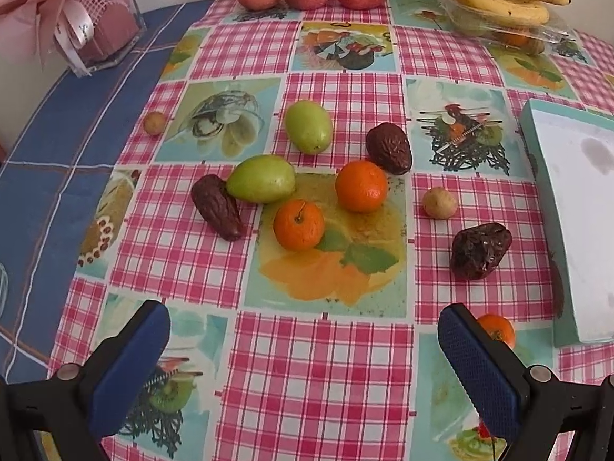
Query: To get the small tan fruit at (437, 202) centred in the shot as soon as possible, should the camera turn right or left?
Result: Right
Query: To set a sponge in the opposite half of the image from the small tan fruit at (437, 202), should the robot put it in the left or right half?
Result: Left
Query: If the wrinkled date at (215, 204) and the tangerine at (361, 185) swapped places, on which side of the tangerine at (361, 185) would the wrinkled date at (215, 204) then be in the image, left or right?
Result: Right
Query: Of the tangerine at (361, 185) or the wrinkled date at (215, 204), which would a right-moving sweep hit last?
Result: The tangerine
